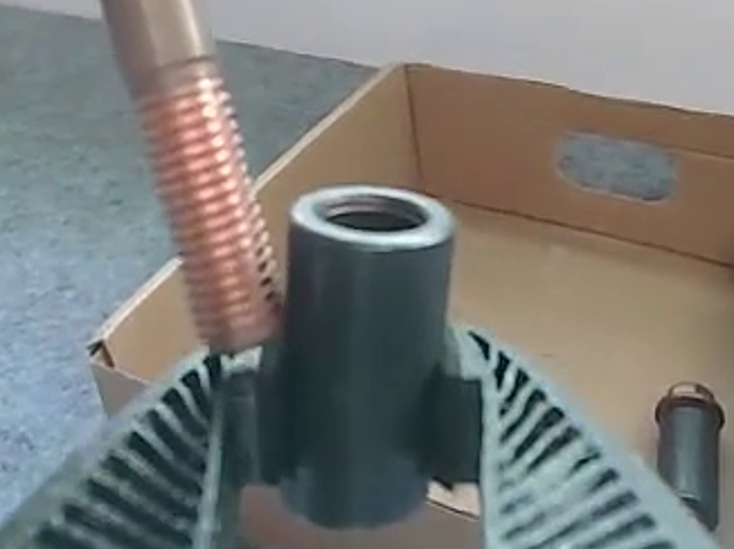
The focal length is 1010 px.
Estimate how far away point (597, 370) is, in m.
0.343
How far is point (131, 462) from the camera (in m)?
0.096
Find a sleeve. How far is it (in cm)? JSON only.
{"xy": [361, 345], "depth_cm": 11.1}
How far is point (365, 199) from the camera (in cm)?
12.2
